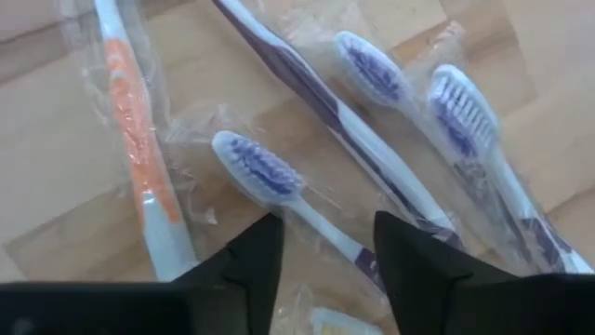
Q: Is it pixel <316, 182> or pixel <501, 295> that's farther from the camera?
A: pixel <316, 182>
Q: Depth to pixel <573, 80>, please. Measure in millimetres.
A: 130
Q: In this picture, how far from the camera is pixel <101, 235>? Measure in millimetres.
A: 102
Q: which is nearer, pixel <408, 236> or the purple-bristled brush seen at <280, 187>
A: pixel <408, 236>
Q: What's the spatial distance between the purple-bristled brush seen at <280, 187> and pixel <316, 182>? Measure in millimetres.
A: 16
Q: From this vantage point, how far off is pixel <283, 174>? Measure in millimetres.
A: 105
